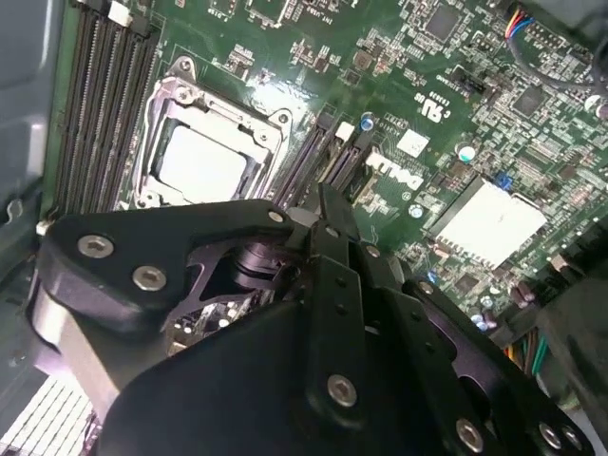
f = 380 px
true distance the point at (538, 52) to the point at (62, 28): 229 mm
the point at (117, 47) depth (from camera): 187 mm
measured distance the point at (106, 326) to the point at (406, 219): 187 mm
